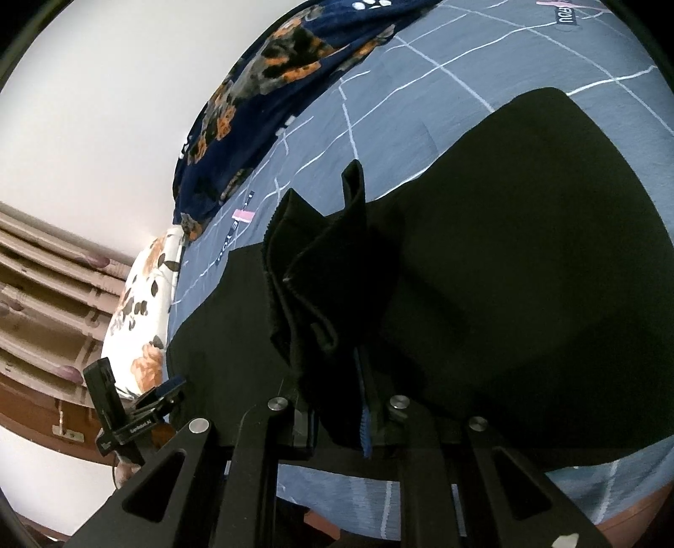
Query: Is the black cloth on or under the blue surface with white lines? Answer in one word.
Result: On
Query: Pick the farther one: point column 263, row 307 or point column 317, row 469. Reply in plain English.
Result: Farther: point column 263, row 307
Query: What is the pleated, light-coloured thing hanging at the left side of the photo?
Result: It is a curtain.
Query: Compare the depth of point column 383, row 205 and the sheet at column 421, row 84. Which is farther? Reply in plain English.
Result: The sheet at column 421, row 84.
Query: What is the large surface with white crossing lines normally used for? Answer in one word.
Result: Sleeping
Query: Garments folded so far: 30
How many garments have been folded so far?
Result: So far, 30 garments have been folded.
